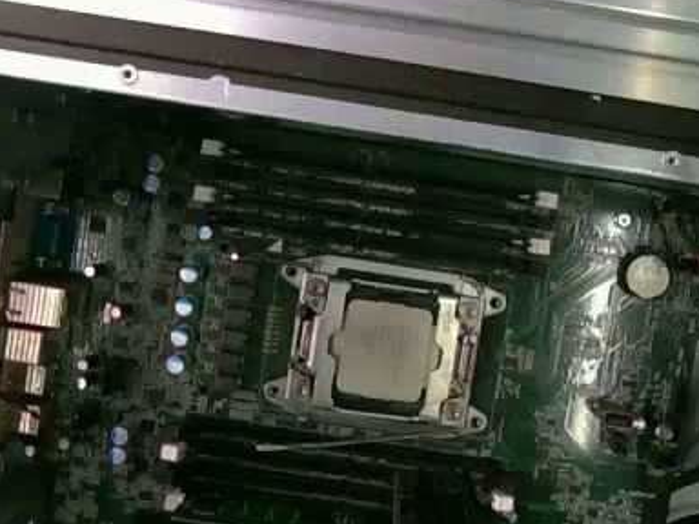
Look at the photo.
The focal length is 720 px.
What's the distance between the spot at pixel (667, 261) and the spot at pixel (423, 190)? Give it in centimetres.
~12.0 centimetres
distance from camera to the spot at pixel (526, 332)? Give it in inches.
13.2 inches.
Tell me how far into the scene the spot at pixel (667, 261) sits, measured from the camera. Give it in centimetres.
Looks like 33.1 centimetres.
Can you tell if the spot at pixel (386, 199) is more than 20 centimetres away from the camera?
Yes
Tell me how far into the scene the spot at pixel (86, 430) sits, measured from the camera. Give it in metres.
It's 0.343 metres away.
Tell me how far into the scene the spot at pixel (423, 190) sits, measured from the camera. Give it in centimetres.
I'd estimate 32.7 centimetres.
